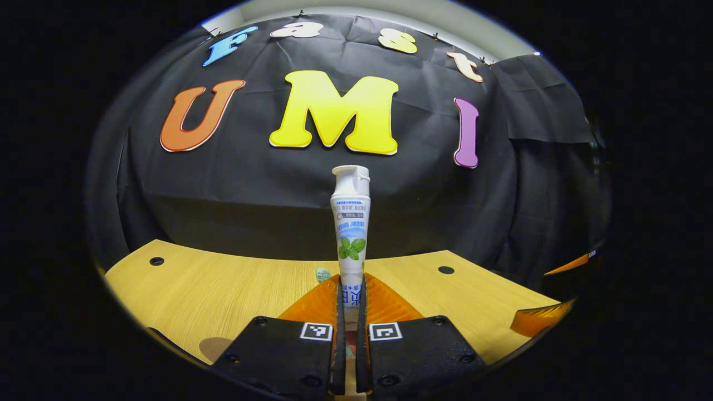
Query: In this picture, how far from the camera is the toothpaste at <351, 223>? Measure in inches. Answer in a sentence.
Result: Looking through the camera, the toothpaste at <351, 223> is about 4.7 in away.
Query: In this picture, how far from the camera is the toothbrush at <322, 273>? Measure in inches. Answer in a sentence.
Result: Looking through the camera, the toothbrush at <322, 273> is about 7.0 in away.
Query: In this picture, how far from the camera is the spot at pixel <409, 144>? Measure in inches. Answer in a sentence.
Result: Looking through the camera, the spot at pixel <409, 144> is about 18.3 in away.
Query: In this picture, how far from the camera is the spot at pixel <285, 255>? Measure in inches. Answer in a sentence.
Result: Looking through the camera, the spot at pixel <285, 255> is about 18.2 in away.
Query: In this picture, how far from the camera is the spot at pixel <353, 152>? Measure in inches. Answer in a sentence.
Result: Looking through the camera, the spot at pixel <353, 152> is about 17.3 in away.
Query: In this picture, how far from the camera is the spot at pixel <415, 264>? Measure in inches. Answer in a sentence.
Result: Looking through the camera, the spot at pixel <415, 264> is about 19.5 in away.
